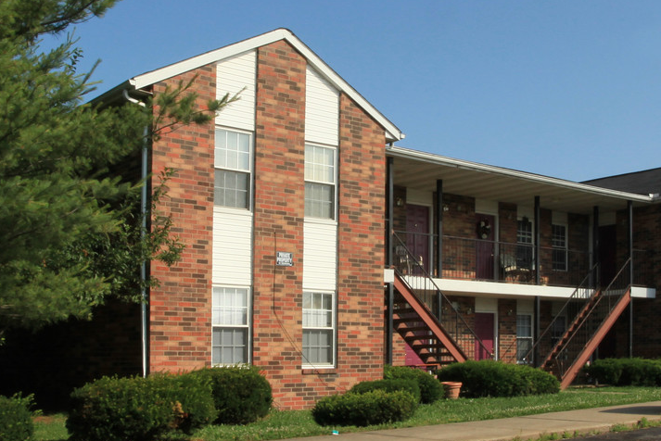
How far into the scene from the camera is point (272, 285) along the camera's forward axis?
55.5ft

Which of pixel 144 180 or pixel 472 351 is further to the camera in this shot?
pixel 472 351

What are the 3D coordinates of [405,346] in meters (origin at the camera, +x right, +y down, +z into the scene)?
(1.94, 3.24, 22.74)

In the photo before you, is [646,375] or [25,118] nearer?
[25,118]

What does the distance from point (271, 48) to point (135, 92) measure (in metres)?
2.89

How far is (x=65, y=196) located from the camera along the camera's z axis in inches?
385

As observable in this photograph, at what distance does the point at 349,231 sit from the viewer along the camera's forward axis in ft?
59.3

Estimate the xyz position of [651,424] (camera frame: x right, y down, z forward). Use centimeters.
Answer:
(511, 326, 1378)

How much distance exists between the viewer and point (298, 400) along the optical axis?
1694cm

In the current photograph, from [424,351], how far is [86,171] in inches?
443

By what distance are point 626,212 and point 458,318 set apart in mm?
8075

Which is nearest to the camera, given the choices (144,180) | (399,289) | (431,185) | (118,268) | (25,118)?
(25,118)

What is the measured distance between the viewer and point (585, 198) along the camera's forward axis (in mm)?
25262

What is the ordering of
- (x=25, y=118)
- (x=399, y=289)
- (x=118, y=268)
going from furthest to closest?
(x=399, y=289) > (x=118, y=268) > (x=25, y=118)

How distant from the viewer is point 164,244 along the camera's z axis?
1541 cm

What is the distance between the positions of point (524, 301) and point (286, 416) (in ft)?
41.8

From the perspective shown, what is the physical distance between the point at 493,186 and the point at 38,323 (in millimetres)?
14296

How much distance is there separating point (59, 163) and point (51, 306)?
1766 mm

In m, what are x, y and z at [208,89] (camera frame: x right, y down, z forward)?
(-2.22, -2.39, 16.45)

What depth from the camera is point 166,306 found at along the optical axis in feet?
51.0

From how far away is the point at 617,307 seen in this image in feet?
80.7

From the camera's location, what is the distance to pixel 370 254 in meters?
18.4
